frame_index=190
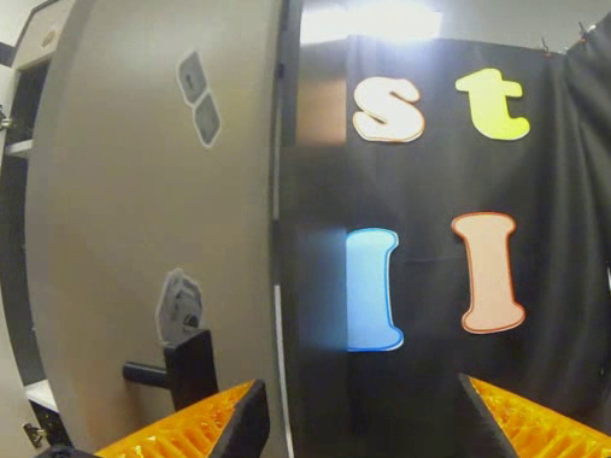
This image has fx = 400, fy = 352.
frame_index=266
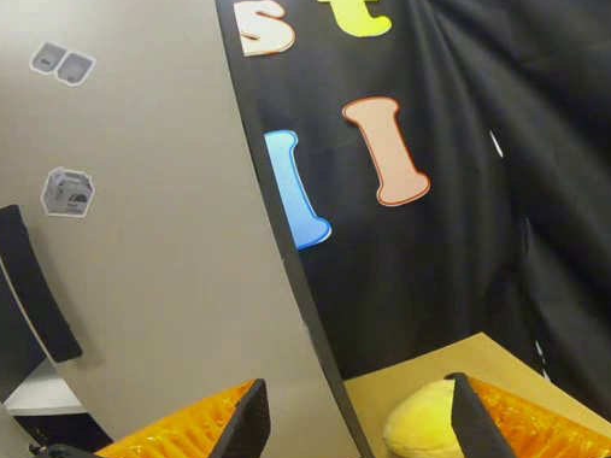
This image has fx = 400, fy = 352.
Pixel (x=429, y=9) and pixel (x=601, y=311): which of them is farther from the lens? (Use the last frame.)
pixel (x=429, y=9)
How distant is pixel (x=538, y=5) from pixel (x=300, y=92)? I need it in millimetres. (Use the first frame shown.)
roughly 1312 mm
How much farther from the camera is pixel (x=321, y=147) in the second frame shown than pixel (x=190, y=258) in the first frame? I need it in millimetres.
647 mm
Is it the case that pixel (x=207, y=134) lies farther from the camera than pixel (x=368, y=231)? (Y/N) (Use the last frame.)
N
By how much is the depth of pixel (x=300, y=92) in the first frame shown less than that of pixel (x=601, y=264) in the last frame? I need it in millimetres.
296 mm
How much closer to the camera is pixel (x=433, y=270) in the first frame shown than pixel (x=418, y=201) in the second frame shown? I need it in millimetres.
123 mm
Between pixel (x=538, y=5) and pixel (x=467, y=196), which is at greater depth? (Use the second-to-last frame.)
pixel (x=538, y=5)
